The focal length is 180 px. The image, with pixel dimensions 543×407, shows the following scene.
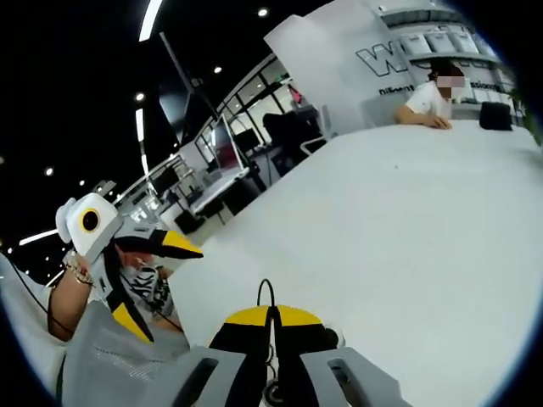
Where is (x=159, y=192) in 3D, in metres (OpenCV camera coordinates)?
(-2.256, -0.476, 3.032)

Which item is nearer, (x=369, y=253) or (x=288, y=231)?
(x=369, y=253)

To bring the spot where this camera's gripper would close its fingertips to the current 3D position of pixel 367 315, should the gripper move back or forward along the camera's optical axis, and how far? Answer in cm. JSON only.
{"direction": "forward", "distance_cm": 3.4}

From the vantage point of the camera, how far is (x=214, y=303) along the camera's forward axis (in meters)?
0.299

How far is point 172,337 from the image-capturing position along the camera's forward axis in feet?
0.753

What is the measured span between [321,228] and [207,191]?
2.214 ft

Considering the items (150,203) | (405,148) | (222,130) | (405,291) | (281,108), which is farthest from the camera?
(150,203)

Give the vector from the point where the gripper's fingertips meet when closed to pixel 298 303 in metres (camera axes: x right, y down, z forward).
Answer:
(0.029, 0.058, 0.098)

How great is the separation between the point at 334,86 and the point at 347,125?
21.80 inches

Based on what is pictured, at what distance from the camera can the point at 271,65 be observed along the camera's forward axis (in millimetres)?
2562

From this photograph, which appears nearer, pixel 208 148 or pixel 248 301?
pixel 248 301

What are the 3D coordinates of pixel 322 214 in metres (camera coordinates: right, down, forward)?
(0.108, -0.004, 0.384)

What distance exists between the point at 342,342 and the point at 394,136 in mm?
782

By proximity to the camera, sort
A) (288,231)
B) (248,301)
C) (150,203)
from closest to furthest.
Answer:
(248,301)
(288,231)
(150,203)

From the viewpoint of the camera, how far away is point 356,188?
402 mm

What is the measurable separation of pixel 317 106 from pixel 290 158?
0.878 m

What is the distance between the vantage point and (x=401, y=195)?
29.2 centimetres

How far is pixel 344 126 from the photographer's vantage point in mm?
2020

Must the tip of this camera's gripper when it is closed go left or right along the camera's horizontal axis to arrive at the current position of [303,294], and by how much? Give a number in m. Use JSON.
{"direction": "right", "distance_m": 0.038}

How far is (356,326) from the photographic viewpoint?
156 mm

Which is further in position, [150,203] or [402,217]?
[150,203]

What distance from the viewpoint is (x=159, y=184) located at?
3013 millimetres

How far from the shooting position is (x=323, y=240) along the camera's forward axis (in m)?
0.310

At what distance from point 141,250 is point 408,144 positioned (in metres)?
0.756

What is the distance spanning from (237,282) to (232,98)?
4.339 metres

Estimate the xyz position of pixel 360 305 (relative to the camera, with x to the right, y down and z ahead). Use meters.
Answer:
(0.102, 0.106, 0.176)

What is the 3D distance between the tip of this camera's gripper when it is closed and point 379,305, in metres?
0.129
